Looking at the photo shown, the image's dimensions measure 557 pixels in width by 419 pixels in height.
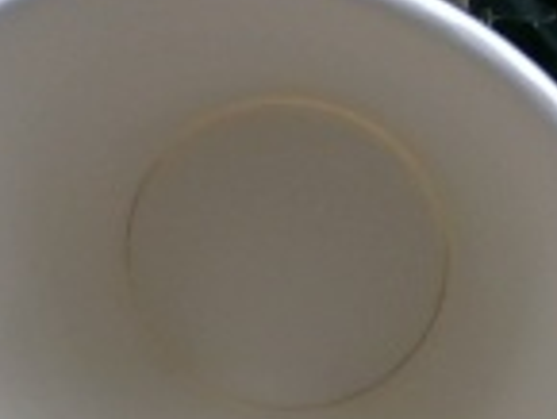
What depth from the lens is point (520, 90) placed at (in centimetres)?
6.4

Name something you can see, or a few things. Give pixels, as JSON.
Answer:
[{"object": "cup", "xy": [240, 344]}]

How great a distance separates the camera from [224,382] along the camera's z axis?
0.12m

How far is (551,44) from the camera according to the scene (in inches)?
7.44

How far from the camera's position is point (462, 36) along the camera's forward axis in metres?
0.06
